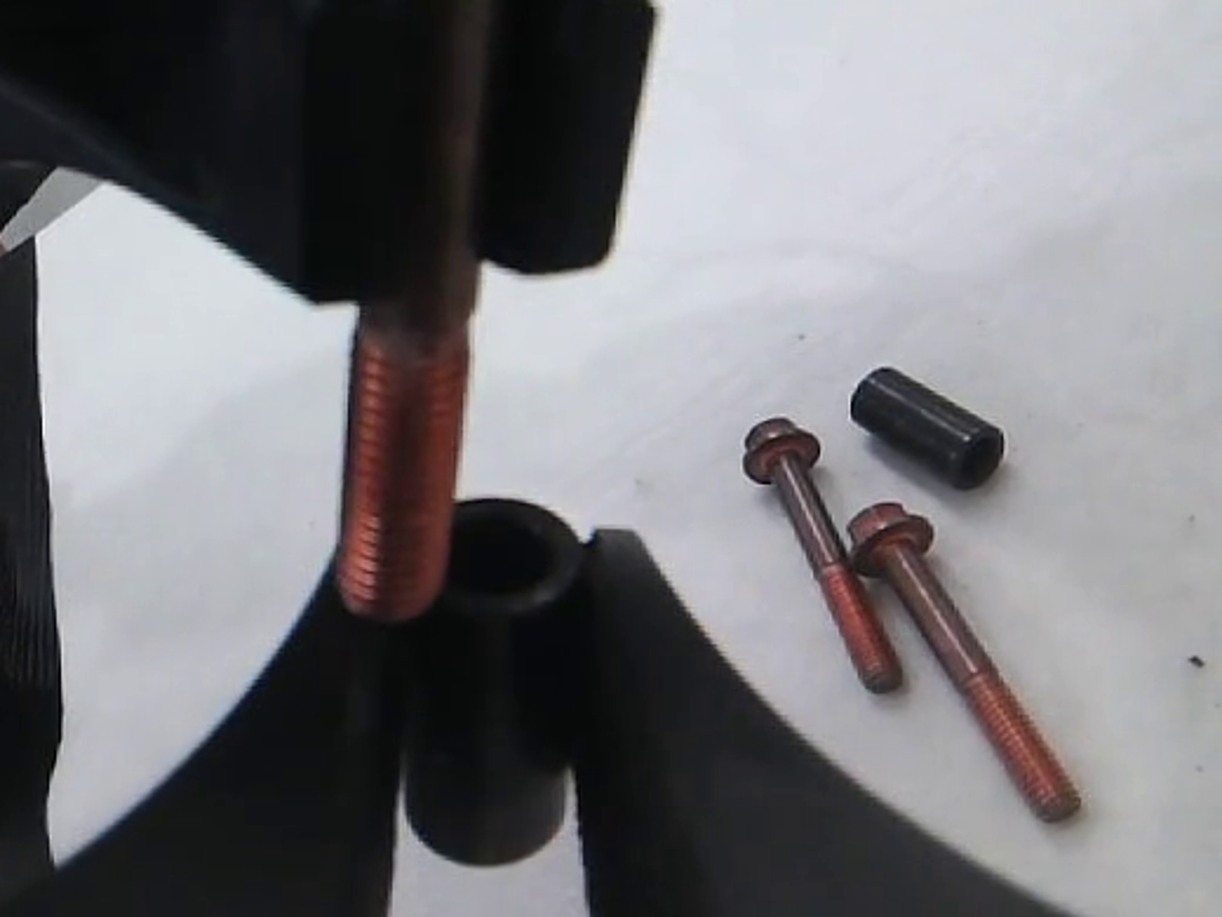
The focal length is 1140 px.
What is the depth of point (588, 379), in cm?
37.1
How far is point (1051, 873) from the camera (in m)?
0.22
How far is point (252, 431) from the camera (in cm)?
44.0
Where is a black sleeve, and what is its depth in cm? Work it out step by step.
Position in the image: (494, 673)
Edges: (479, 866), (504, 498)
Size in pixels = √((504 - 479)² + (866 - 498)²) = 369 px
Actual size ≈ 3.7 cm
Depth = focal length × actual size / size in pixels = 1140 × 3.7 / 369 = 11.4 cm
